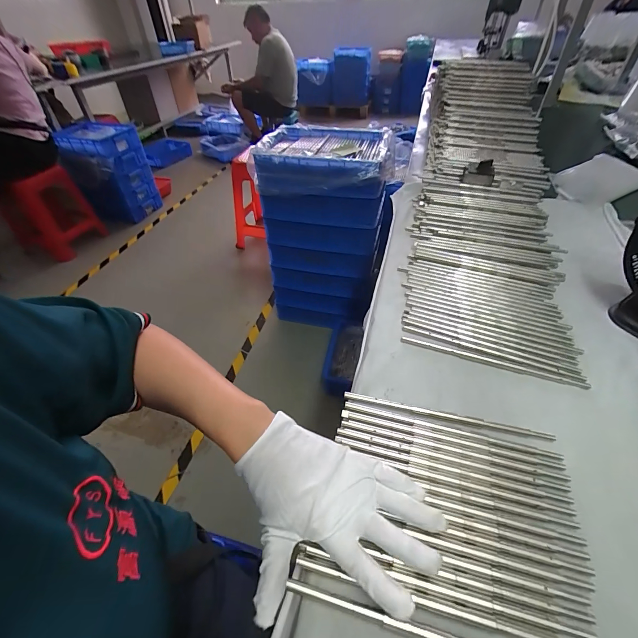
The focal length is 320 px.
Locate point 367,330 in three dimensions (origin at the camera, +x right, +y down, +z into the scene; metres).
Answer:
(0.067, 0.016, 0.446)

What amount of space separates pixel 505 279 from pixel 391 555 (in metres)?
0.411

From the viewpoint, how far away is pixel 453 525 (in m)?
0.269

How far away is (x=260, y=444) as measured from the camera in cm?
26.6

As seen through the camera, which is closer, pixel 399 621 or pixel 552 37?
pixel 399 621

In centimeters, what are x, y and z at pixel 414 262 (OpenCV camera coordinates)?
(15.7, -9.2, 53.0)

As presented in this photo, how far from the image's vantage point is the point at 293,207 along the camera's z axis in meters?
1.080

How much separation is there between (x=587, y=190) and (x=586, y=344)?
460mm

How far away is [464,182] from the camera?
63.1 centimetres

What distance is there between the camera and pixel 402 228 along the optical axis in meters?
0.626

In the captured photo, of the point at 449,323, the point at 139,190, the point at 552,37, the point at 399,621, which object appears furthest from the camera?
the point at 139,190

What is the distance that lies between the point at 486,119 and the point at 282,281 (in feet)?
2.782

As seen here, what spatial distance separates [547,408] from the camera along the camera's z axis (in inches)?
13.74

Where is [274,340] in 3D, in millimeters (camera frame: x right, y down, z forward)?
(-213, 103, 1531)

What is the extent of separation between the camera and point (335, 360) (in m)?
1.198

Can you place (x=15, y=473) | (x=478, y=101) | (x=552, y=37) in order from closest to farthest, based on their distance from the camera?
(x=15, y=473)
(x=478, y=101)
(x=552, y=37)

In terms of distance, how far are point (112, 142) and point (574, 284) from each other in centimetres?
244.0

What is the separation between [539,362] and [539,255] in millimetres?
226

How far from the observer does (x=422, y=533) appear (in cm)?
26.5

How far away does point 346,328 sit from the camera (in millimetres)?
1287

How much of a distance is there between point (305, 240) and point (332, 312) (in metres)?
0.353

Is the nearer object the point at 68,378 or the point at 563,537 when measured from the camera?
the point at 68,378

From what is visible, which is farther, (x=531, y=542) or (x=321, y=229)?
(x=321, y=229)
